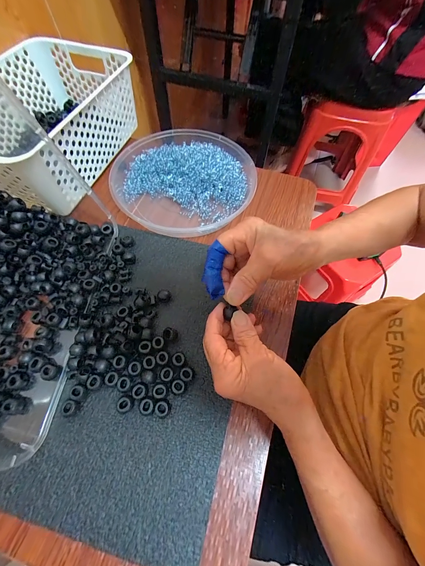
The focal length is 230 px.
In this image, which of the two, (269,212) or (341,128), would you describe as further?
(341,128)

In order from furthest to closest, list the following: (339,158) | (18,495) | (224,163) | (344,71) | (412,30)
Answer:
(339,158) > (344,71) > (412,30) > (224,163) > (18,495)

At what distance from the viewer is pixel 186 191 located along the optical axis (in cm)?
39.4

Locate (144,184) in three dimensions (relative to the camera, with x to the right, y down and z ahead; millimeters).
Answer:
(-118, -170, 404)

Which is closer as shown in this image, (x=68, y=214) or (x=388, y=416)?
(x=388, y=416)

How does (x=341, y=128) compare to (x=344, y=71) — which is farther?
(x=341, y=128)

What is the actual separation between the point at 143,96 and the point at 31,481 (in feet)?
3.180

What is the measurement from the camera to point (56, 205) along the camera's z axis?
35.6 centimetres

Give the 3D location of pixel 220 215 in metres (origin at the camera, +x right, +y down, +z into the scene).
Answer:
(0.013, -0.111, 0.382)

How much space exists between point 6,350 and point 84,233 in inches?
6.67

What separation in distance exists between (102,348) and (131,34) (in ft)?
2.622

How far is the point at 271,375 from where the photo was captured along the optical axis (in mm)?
202

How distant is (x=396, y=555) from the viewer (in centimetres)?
18.4

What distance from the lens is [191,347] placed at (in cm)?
28.5

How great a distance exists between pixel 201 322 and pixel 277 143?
0.965 m

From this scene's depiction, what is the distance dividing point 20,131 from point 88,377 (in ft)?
1.631

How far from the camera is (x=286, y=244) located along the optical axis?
0.220m

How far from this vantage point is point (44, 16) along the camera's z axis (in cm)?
42.8

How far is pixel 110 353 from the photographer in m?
0.267

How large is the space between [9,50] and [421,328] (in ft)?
2.363

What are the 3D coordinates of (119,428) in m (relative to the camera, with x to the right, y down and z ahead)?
(-0.098, 0.153, 0.244)

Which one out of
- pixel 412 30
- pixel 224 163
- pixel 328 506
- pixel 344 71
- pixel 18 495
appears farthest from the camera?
pixel 344 71

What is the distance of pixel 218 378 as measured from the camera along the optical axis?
0.662ft
